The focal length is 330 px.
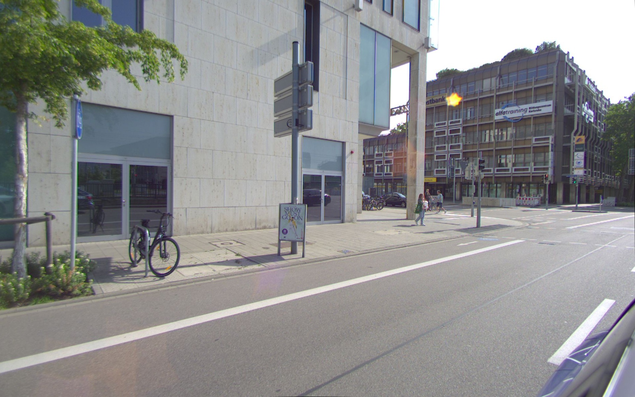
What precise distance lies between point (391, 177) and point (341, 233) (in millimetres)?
59778

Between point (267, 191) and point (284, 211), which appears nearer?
point (284, 211)

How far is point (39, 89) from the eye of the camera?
573 centimetres

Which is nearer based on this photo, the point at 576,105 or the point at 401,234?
the point at 401,234

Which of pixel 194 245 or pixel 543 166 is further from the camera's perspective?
pixel 543 166

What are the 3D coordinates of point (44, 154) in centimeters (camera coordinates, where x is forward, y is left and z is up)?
(802, 657, 94)

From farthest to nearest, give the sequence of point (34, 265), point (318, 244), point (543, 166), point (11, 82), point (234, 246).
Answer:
1. point (543, 166)
2. point (318, 244)
3. point (234, 246)
4. point (34, 265)
5. point (11, 82)

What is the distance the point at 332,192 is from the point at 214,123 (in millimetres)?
6441

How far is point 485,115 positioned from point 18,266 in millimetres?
58495

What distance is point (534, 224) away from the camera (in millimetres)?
16419

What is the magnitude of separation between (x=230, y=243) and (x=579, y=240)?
443 inches

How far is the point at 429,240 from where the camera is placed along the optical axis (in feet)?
36.4

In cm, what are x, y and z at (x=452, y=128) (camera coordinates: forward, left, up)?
(5640, -2402, 1093)

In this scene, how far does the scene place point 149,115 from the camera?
379 inches

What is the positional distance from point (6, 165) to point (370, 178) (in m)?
58.0

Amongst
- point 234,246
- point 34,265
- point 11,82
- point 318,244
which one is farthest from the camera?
point 318,244

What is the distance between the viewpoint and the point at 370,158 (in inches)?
2837

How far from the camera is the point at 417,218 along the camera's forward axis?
51.3ft

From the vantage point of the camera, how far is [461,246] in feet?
32.4

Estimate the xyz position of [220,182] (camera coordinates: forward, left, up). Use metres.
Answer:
(10.96, 3.11, 0.39)

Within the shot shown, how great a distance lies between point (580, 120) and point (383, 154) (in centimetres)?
3255

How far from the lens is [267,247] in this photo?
28.7ft

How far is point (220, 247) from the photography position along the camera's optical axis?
334 inches
